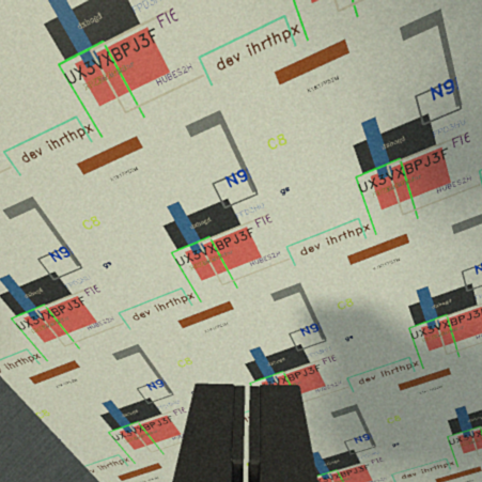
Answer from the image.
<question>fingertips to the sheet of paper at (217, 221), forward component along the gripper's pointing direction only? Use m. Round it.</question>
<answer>0.07m</answer>
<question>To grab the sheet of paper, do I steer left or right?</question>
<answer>left</answer>
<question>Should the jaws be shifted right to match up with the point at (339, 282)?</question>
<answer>yes</answer>
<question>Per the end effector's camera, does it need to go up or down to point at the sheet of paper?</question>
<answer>up</answer>
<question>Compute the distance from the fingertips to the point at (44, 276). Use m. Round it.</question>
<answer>0.10m</answer>
